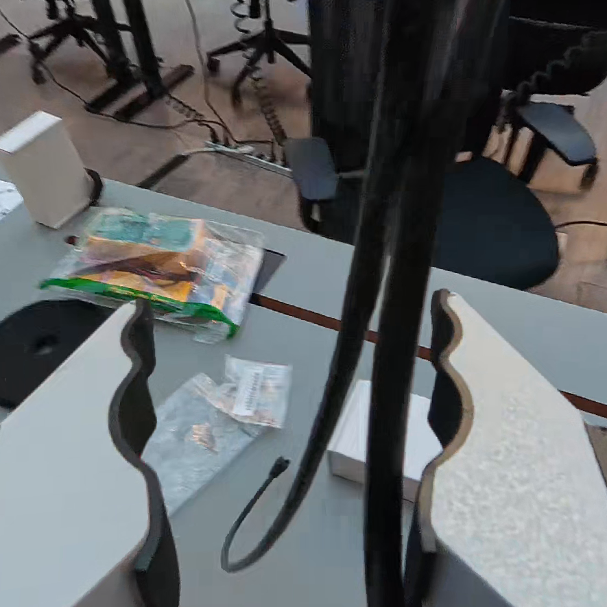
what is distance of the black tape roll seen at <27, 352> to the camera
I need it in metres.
0.757

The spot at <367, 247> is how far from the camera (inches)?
4.4

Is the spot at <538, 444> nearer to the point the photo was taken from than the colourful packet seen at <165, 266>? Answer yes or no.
yes

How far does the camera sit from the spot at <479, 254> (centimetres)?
123.1

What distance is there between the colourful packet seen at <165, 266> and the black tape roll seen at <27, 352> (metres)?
0.224

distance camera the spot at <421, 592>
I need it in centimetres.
7.3

